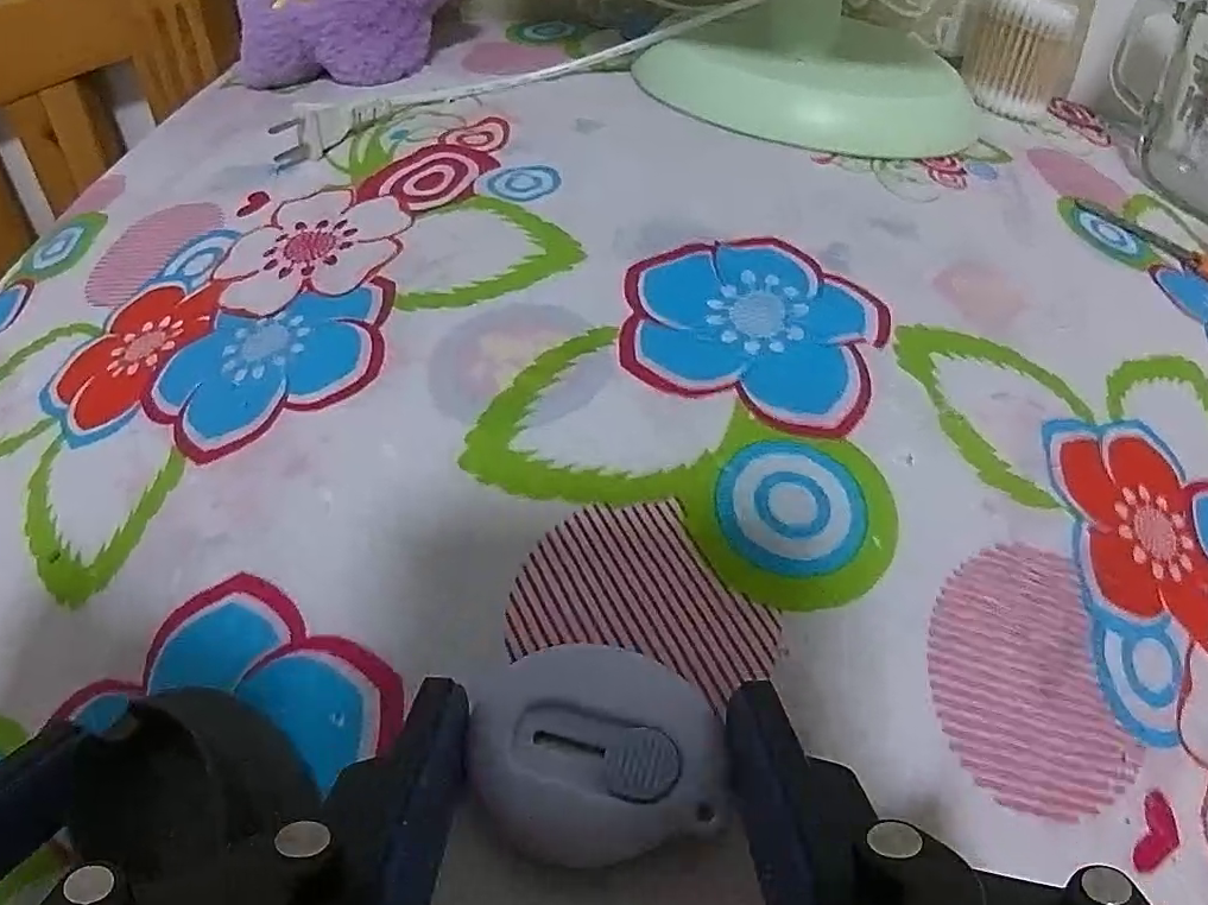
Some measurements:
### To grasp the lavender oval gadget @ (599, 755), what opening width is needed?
4.1 centimeters

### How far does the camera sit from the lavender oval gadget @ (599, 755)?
11.2 centimeters

